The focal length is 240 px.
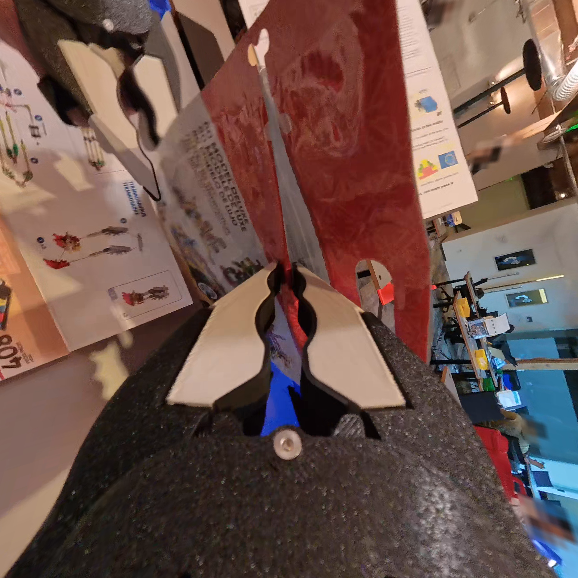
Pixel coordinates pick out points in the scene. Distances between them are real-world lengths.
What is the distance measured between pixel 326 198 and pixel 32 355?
336mm

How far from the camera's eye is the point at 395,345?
0.081 metres

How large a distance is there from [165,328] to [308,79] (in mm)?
352

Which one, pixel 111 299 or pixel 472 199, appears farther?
pixel 472 199

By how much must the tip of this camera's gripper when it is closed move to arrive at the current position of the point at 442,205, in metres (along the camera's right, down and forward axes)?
(0.259, -0.126, 0.256)

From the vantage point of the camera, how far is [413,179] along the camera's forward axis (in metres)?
0.093

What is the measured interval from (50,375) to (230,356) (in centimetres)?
30.9

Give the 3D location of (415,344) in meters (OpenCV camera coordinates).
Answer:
(0.061, 0.027, 0.117)

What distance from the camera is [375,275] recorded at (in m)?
1.332

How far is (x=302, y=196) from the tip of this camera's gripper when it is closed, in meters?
0.047

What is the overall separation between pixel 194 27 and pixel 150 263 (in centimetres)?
56.5

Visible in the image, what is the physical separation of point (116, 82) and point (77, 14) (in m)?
0.034

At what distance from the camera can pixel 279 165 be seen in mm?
116

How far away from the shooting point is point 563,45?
4249 mm

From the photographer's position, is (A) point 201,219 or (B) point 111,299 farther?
(B) point 111,299

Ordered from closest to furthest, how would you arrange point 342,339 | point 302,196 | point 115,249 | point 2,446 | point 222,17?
point 342,339, point 302,196, point 2,446, point 115,249, point 222,17

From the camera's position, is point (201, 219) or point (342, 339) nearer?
point (342, 339)

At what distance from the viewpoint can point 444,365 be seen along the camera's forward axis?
4.649 m

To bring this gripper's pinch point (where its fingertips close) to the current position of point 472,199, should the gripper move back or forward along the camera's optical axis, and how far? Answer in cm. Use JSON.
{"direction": "forward", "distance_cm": 25.9}

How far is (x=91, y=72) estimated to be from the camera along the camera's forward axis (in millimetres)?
164

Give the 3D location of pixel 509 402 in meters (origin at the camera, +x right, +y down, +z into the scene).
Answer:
(3.664, 1.881, 4.035)

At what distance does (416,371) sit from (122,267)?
0.364m

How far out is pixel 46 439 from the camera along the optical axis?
0.249m

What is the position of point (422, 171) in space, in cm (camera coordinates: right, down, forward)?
(22.2, -19.7, 40.5)

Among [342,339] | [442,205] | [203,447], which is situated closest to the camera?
[203,447]

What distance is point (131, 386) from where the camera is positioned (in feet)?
0.219

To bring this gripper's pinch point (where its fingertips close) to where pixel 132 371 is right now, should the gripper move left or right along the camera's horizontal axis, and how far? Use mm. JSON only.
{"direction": "left", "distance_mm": 204}
